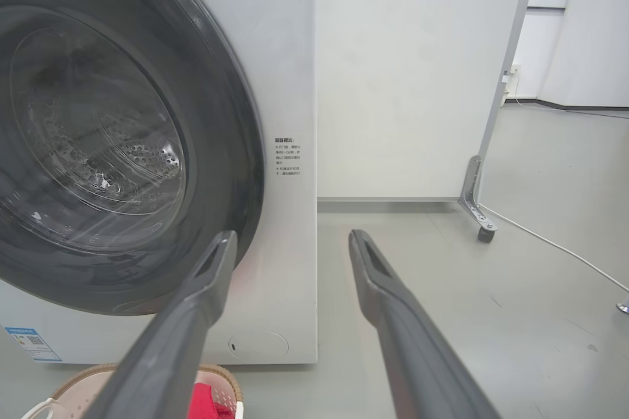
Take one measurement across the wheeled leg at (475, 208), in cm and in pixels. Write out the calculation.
True span ≈ 26.4 cm
Endpoints: (467, 169), (483, 242)
Apparent span = √((483 - 467)² + (242 - 169)²) = 75 px
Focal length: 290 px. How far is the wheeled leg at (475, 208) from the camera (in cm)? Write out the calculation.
Depth = focal length · true span / apparent span = 290 · 26.4 / 75 = 102.1 cm
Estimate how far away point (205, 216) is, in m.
0.38
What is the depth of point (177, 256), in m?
0.41
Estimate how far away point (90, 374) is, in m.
0.45
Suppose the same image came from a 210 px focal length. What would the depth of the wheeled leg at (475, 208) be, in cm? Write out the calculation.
Depth = focal length · true span / apparent span = 210 · 26.4 / 75 = 73.9 cm
